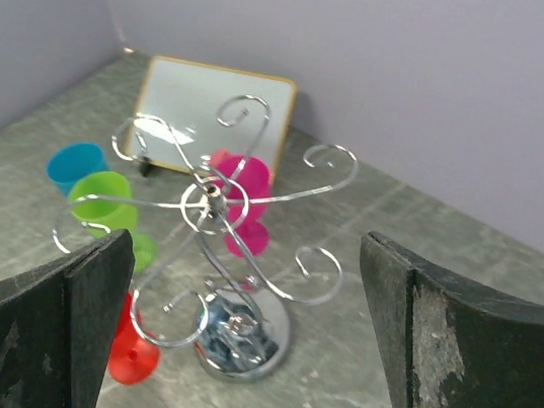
(1) Along the viewing direction, how far away is the spot at pixel x=69, y=52 (centimetres)? No need to be exact. Return JSON.
Solution: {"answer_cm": 93}
(2) For this image, determine the depth of the spot at pixel x=29, y=337. In centimetres, please. No need to be exact. Return JSON.
Solution: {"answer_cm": 8}
(3) Hey, which is nearer the camera, the spot at pixel x=468, y=95 or the spot at pixel x=362, y=82? Return JSON.
Solution: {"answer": "spot at pixel x=468, y=95"}
(4) Say which is nearer to the lens: the spot at pixel x=168, y=195 or the spot at pixel x=355, y=387. Return JSON.
Solution: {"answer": "spot at pixel x=355, y=387"}
(5) Estimate how far the spot at pixel x=29, y=337 lies from the spot at pixel x=362, y=82 in the physical scene. In centimetres, please. No need to be exact. Return JSON.
Solution: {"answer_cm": 66}
